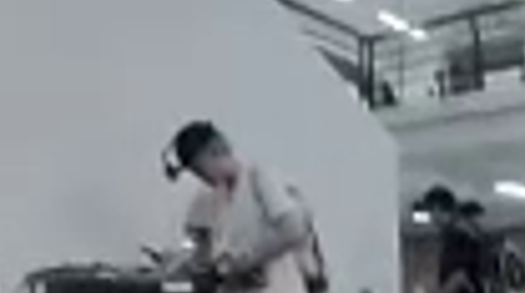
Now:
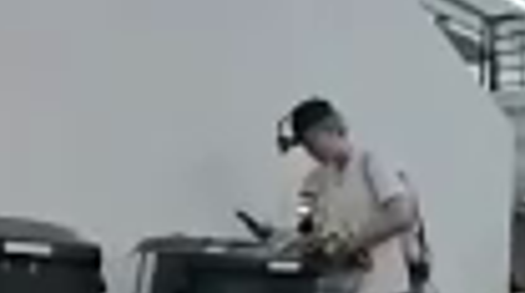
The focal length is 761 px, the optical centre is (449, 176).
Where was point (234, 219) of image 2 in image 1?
[126, 245]
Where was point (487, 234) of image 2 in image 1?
[377, 249]
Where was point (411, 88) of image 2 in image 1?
[294, 110]
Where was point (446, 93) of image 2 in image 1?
[329, 113]
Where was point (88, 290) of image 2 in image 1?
out of view
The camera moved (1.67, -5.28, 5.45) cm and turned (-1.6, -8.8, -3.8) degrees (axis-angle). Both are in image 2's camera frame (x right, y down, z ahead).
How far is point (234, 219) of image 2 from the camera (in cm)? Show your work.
In image 1: (126, 245)
Lens distortion: too large to triangulate
Depth by eye ≈ 305.2 cm
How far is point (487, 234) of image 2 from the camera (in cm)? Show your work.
In image 1: (377, 249)
Lens distortion: small
Corrected for the turn = (377, 249) rotated by (1.6, 8.8, 3.8) degrees = (490, 226)
Disparity in y = 226 − 234 = -8 px, too small to triangulate
Depth by eye ≈ 463.9 cm
